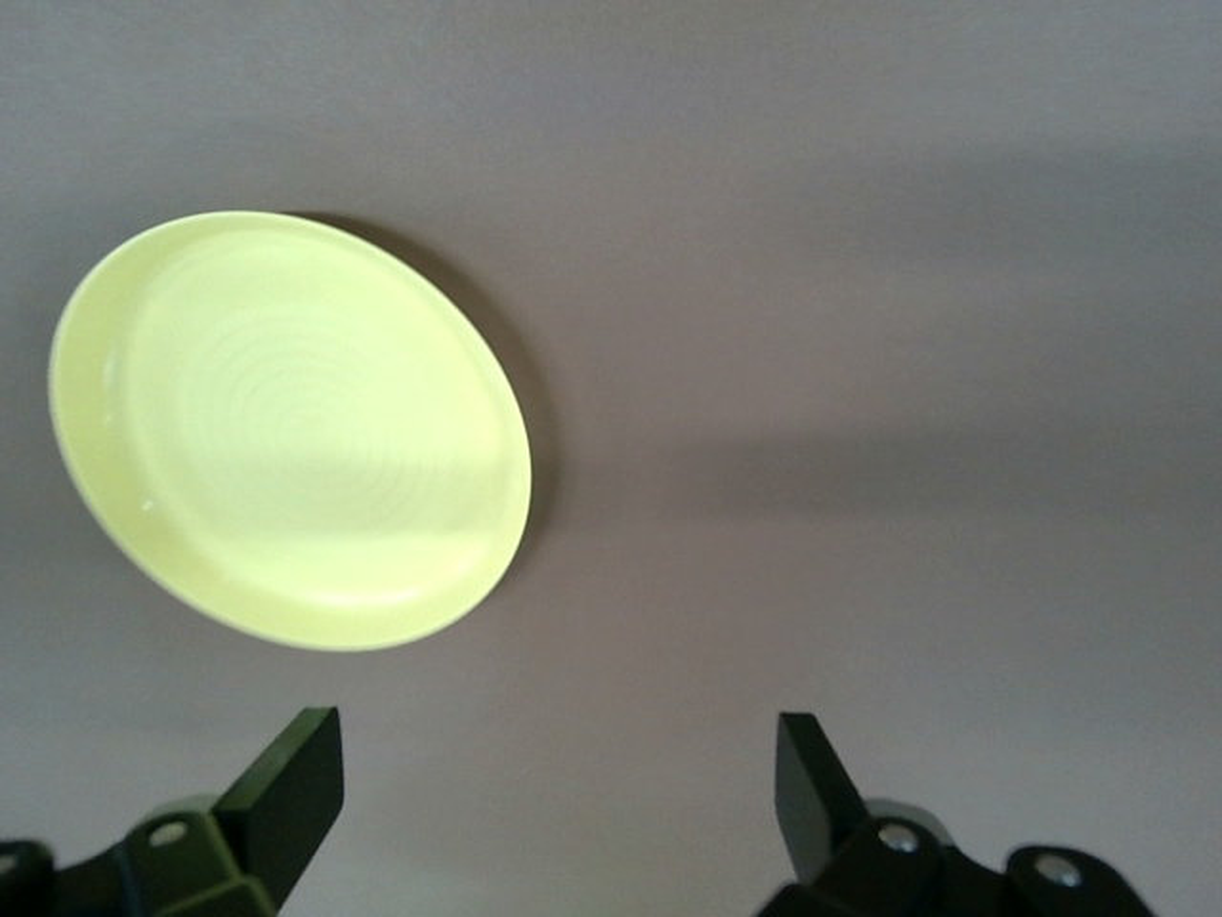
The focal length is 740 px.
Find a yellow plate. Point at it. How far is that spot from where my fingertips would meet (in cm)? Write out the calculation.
Where the fingertips would meet: pixel (567, 730), depth ~ 16.4 cm
Yellow plate: pixel (287, 430), depth ~ 29.5 cm
Ahead = object depth - fingertip depth = 29.5 - 16.4 = 13.1 cm
Right of the fingertips ~ -12.1 cm
Down from the fingertips ~ -7.2 cm
Distance = sqrt(ahead**2 + right**2 + down**2) = sqrt(13.1**2 + (-12.1)**2 + (-7.2)**2) = 19.2 cm
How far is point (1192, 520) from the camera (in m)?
0.291
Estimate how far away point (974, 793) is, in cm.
36.5
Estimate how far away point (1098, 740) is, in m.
0.344
